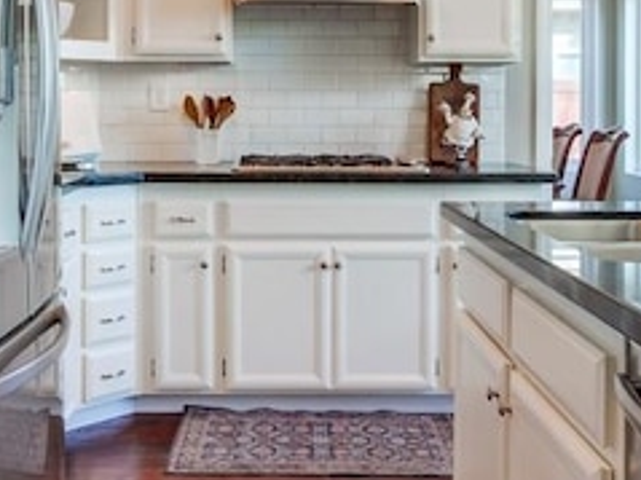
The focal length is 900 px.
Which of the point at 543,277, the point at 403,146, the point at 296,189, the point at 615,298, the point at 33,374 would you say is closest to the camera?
the point at 615,298

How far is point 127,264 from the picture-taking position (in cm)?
324

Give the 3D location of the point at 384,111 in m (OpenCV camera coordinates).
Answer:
(0.27, -0.55, 3.84)

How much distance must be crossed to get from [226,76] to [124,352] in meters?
1.23

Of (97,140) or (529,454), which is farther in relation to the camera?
(97,140)

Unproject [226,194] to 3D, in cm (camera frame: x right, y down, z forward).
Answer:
(-34, -17, 324)

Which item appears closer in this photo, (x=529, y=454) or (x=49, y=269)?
(x=529, y=454)

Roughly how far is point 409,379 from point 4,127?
6.83ft

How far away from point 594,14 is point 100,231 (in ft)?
16.7

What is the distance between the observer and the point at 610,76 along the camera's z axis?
683 centimetres

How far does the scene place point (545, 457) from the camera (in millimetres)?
1571

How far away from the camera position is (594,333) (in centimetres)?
135

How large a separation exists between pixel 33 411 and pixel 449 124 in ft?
7.68

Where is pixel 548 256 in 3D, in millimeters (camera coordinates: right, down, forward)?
(355, 20, 1467)

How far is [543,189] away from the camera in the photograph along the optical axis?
346 centimetres

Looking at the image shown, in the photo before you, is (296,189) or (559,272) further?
(296,189)

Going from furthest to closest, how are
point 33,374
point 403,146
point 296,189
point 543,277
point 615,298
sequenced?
point 403,146 > point 296,189 > point 33,374 > point 543,277 > point 615,298

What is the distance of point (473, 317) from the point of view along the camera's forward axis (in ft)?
6.81

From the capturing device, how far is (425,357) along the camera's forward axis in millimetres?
3352

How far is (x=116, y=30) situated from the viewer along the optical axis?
342 centimetres

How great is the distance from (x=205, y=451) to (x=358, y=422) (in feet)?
1.98

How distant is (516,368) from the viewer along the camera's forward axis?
1.74m

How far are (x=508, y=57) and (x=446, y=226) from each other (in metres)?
0.80
